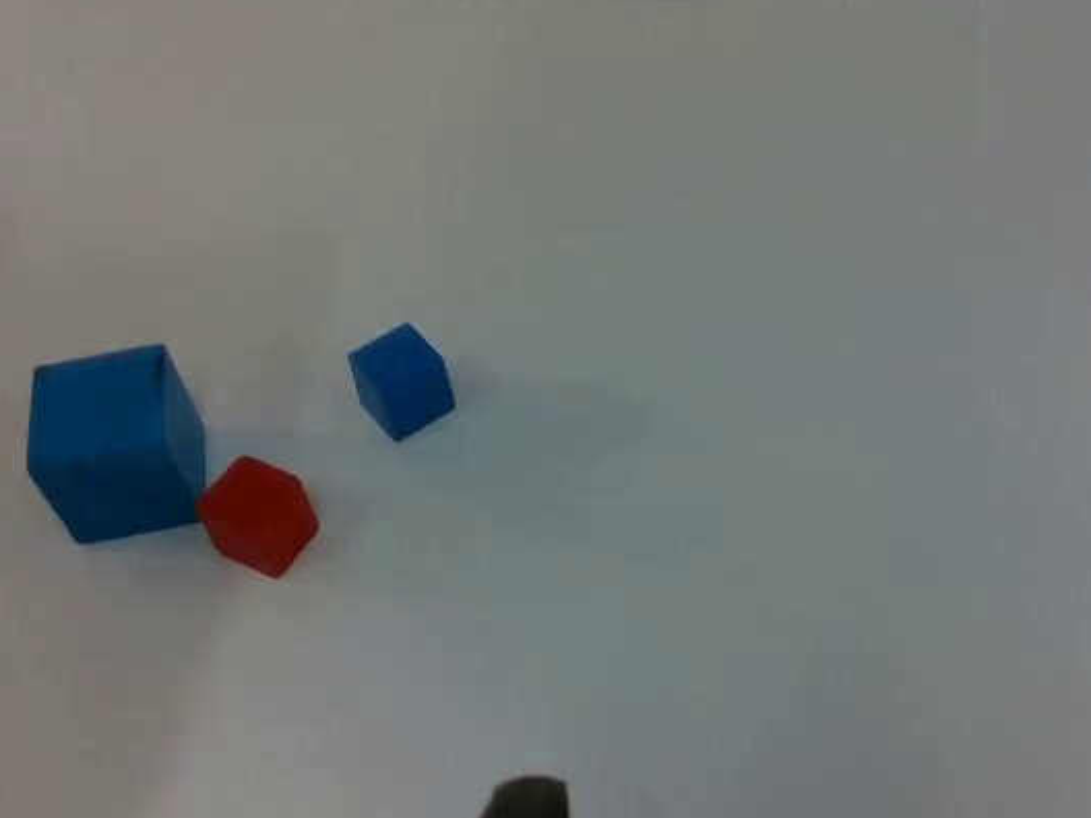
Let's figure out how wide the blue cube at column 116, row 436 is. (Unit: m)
Roughly 0.070 m.
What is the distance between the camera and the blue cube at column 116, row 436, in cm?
The depth is 45.2 cm.
